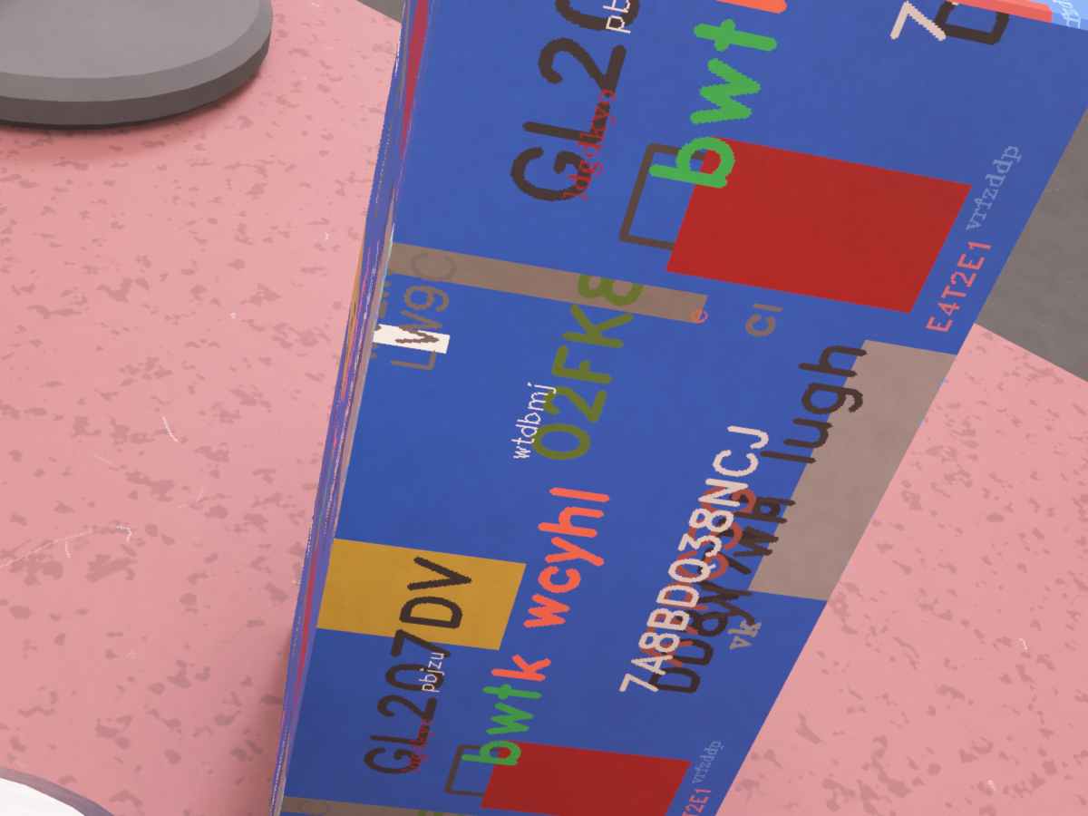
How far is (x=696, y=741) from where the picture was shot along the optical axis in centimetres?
22.7

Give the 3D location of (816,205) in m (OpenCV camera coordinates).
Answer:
(0.030, -0.023, 0.164)

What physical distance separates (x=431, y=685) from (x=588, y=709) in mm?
24

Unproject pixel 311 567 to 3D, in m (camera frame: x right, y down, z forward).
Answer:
(-0.042, 0.028, 0.262)

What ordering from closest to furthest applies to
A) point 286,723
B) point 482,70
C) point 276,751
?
1. point 482,70
2. point 286,723
3. point 276,751

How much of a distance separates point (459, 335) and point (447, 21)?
0.040 metres

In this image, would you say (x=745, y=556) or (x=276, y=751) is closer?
(x=745, y=556)

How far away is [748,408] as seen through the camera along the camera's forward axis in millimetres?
183

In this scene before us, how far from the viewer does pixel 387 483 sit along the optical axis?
7.44 inches

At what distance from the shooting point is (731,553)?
20.0cm

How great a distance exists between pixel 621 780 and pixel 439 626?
47mm

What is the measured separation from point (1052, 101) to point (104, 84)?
13.69 inches

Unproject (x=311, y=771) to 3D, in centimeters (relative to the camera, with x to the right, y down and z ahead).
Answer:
(-3.6, 5.7, 22.8)

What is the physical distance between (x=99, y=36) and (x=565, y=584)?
0.326m

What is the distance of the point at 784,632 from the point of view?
21.1 cm

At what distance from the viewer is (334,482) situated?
0.221 meters

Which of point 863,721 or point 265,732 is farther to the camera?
point 863,721

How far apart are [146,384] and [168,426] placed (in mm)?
16

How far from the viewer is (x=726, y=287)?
0.559 feet

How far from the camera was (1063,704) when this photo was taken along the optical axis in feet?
1.181

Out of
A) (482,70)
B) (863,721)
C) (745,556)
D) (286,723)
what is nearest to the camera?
(482,70)

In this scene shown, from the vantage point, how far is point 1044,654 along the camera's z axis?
372 millimetres

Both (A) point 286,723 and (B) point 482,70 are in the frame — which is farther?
(A) point 286,723
